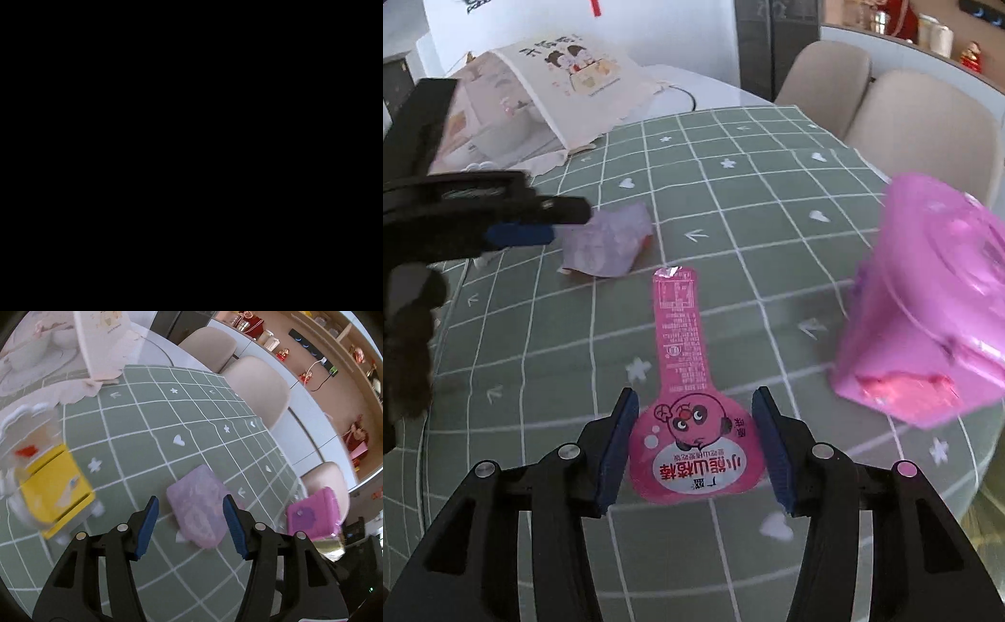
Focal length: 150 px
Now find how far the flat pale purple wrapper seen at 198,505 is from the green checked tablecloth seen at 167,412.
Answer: 13.0 centimetres.
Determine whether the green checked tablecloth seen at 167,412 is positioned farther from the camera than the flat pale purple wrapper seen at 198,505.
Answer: Yep.
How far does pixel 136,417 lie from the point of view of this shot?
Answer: 16.7 centimetres.
